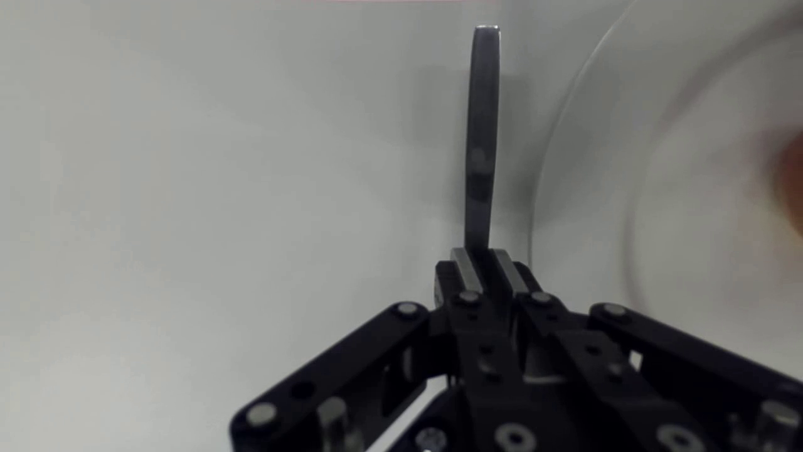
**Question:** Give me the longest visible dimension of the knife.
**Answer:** About 8.4 centimeters, I think.

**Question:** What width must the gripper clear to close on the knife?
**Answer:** Close to 1.2 centimeters.

